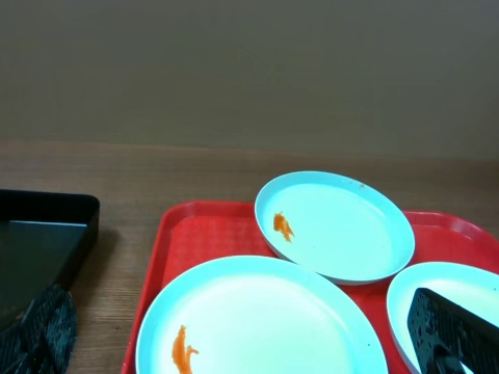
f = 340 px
What's the sideways direction that gets the gripper in line with the red tray near 207,230?
left
Does the gripper overshoot the red tray near 207,230 with its fingertips when it advances 50 centimetres in its pointing direction?
yep
